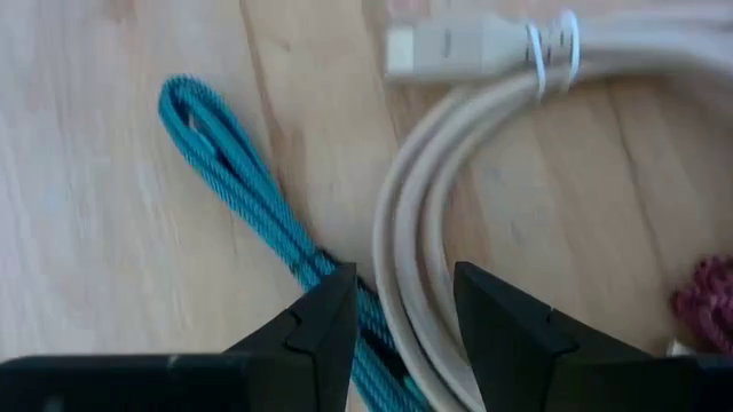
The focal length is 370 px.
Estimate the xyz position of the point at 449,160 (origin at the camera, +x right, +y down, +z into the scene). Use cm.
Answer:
(2.6, -1.6, 12.0)

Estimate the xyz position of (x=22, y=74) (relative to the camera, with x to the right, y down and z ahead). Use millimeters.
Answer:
(-152, -59, 161)

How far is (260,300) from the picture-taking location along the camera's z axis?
0.137 m

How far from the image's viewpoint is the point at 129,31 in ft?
0.501

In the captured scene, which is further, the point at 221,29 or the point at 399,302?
the point at 221,29

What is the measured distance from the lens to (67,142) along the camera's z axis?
0.509 feet

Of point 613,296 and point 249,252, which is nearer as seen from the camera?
point 613,296

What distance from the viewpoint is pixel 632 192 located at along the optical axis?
0.116m

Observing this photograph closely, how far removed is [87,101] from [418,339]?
0.164 metres

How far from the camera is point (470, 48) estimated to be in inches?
4.52

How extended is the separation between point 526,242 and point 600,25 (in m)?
0.069

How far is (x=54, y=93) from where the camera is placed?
0.158 metres

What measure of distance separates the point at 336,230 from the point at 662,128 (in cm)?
11.1

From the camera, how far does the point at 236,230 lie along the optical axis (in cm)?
14.0

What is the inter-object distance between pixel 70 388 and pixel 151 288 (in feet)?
0.402

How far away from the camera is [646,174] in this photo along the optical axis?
0.381 feet
